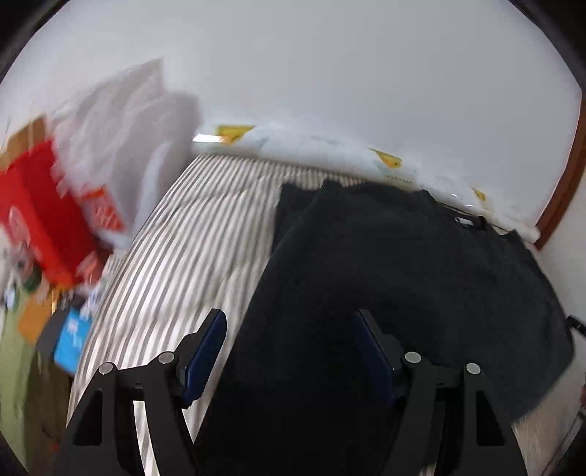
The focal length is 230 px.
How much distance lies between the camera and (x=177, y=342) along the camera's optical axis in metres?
0.124

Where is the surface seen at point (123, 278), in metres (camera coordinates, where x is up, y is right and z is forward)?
(-0.022, -0.136, 0.146)

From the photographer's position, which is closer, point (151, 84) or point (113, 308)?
point (113, 308)

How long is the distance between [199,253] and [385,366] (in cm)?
15.8

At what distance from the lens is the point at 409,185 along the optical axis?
307 mm

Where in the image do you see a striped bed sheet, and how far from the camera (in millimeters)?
(190, 238), 186 millimeters

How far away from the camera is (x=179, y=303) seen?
0.469ft

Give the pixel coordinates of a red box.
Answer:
(40, 212)

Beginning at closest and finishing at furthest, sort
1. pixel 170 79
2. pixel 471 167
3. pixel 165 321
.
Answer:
pixel 165 321 < pixel 170 79 < pixel 471 167

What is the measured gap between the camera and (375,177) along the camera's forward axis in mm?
307

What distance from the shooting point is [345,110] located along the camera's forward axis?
0.298 metres

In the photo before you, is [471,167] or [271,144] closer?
[271,144]

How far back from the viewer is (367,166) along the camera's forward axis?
30.0 centimetres

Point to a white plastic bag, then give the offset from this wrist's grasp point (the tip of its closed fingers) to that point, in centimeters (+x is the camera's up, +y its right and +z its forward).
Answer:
(121, 128), offset (19.8, -22.5, 7.3)

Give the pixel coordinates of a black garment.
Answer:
[385,264]

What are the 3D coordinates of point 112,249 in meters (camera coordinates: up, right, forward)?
(0.003, -0.336, 0.329)

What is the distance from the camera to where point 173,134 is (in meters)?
0.272

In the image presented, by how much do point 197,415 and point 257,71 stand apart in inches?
15.67

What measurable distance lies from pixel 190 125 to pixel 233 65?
4.69 inches

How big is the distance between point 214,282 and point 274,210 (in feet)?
0.333

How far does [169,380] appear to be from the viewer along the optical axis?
0.200 ft
